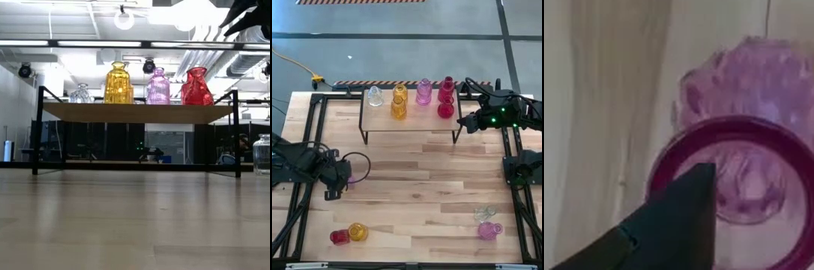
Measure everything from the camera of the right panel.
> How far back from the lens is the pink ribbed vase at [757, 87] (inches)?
7.9 in
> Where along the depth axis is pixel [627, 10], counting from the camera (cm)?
20.9 cm
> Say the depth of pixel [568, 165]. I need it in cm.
22.7 cm
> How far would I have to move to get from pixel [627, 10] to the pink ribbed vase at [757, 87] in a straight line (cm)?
6.3 cm
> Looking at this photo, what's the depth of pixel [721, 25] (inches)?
8.0 in
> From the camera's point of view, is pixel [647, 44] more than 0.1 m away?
yes
